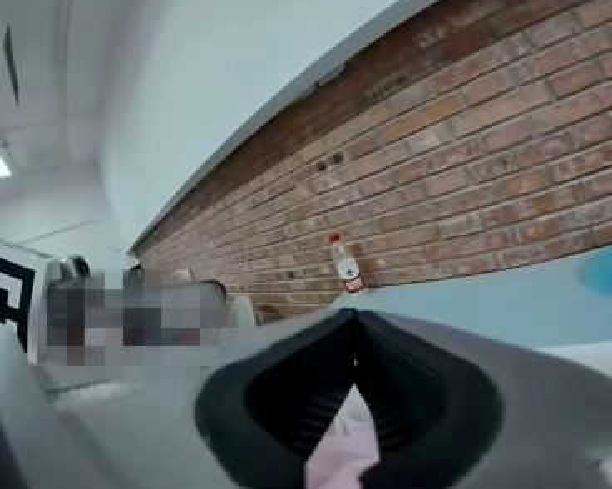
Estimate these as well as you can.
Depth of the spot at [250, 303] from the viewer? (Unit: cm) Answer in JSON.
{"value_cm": 122.6}
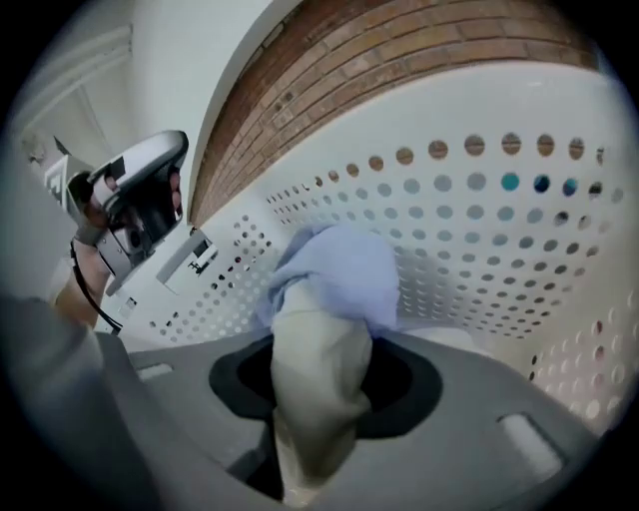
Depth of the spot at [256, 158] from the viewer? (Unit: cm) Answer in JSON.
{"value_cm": 73.7}
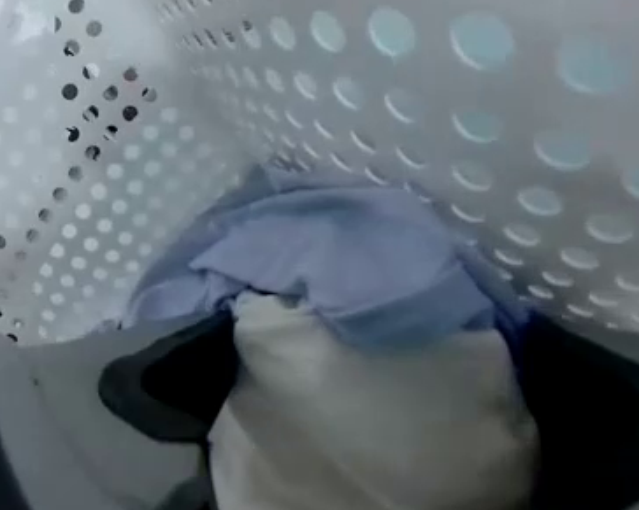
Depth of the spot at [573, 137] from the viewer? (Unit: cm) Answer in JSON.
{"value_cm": 2.7}
